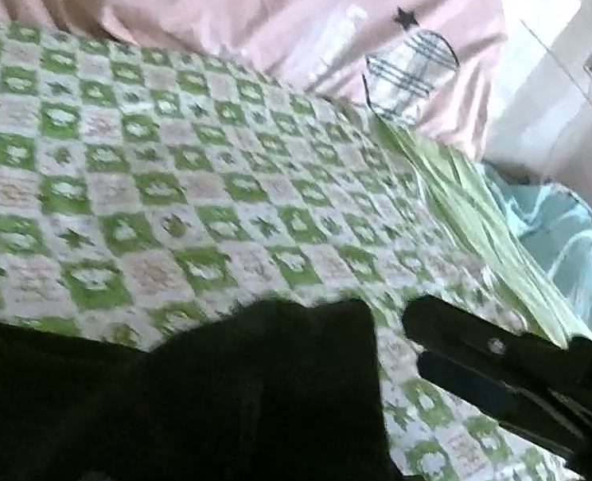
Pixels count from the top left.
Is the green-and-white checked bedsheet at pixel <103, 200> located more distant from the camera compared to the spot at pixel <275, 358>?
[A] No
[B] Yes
[B]
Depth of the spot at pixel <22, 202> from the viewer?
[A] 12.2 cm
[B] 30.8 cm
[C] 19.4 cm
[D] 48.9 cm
[B]
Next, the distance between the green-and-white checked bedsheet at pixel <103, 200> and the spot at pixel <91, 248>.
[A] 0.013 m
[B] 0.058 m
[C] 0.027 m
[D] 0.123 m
[B]
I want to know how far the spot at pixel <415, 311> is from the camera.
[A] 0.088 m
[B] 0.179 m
[B]
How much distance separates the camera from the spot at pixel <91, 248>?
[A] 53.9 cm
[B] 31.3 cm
[B]
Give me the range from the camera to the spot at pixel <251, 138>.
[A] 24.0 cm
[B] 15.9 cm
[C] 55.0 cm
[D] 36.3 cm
[C]
